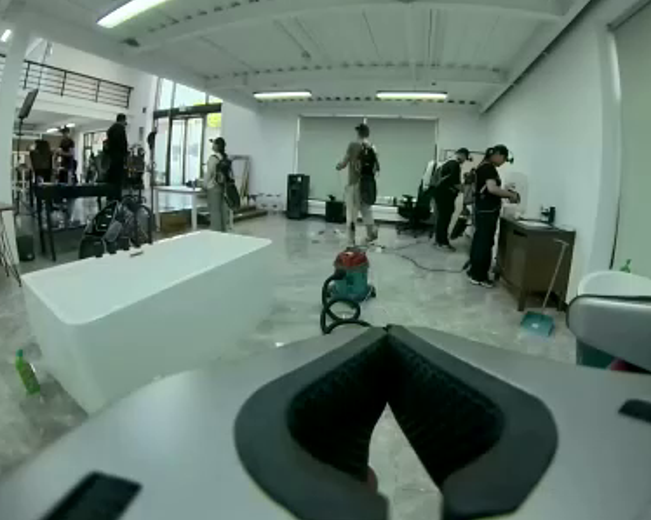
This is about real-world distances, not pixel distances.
Q: how far away is the spot at pixel (535, 141) from the spot at pixel (571, 60)
Round it.
A: About 118 cm
Q: What is the depth value of the spot at pixel (406, 279)? Round it.
A: About 297 cm
Q: Depth estimate for the spot at pixel (571, 60), please. Round it.
A: About 141 cm
Q: Guess how far the spot at pixel (178, 120) is from the lens. Round it.
A: About 463 cm
Q: What's the camera's distance to the spot at pixel (221, 214)? Round it.
A: About 447 cm
Q: distance from camera to the spot at pixel (228, 181)? Round it.
A: About 422 cm
Q: What's the depth of the spot at pixel (434, 280) in this frame? Round it.
A: About 289 cm
